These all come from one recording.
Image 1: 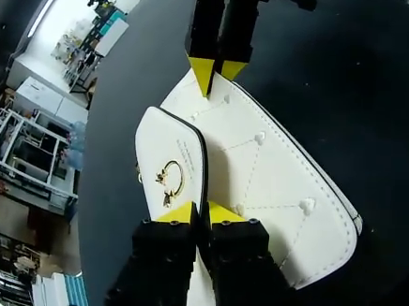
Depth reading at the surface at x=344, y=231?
6.8 cm

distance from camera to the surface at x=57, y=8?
297.9 cm

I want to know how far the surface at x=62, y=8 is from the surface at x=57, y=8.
15.4 cm

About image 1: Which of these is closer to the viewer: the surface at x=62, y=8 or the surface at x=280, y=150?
the surface at x=280, y=150

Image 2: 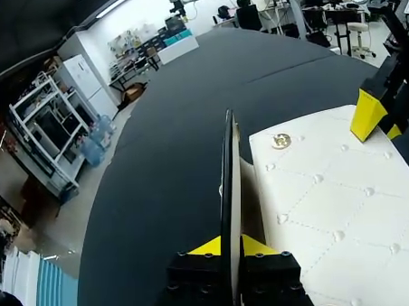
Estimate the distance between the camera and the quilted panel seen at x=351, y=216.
9.0 cm

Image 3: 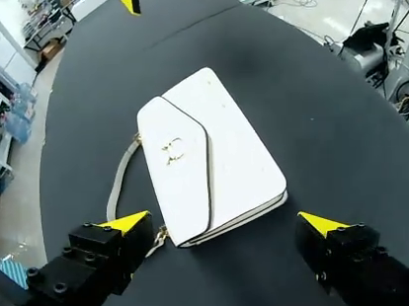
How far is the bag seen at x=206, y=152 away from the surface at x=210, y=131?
2.9 cm

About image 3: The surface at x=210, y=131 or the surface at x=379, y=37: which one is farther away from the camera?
the surface at x=379, y=37

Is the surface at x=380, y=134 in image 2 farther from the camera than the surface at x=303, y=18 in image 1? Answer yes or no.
no

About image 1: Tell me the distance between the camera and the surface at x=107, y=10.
334.5 cm

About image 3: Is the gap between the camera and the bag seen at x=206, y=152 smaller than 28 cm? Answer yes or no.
yes

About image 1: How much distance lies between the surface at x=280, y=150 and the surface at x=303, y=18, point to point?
19.8 cm

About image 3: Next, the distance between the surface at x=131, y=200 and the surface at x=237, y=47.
33.4 cm

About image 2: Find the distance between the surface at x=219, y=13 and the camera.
402.9 cm

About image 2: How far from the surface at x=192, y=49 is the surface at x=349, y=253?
149.5 cm

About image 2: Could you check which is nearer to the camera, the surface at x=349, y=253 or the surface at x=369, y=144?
the surface at x=349, y=253

